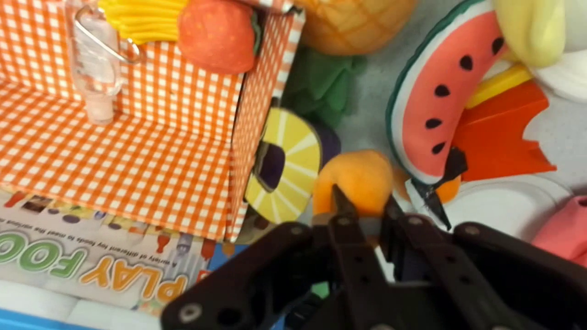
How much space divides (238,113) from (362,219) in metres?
0.174

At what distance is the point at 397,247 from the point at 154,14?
0.734ft

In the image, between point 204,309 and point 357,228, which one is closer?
point 204,309

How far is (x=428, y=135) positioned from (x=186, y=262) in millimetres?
197

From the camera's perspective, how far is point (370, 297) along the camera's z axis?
0.264 feet

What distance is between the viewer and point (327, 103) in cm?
28.1

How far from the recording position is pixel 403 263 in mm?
124

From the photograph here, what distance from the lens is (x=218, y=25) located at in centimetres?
20.9

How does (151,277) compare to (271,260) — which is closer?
(271,260)

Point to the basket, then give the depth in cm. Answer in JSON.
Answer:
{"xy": [156, 157], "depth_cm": 29.0}

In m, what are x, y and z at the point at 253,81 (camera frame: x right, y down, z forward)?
(-0.029, -0.059, 0.236)

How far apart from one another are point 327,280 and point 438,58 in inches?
6.51

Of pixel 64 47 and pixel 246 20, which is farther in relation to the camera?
pixel 64 47

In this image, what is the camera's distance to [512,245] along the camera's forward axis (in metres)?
0.111

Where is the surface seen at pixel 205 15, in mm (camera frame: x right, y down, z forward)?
(-54, -92, 206)

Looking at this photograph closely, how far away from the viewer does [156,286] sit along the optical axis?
0.228 metres

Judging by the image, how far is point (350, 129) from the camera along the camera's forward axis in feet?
0.996

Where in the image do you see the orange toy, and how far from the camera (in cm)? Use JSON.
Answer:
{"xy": [363, 174], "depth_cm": 15.2}

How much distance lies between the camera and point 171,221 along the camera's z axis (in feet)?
0.847
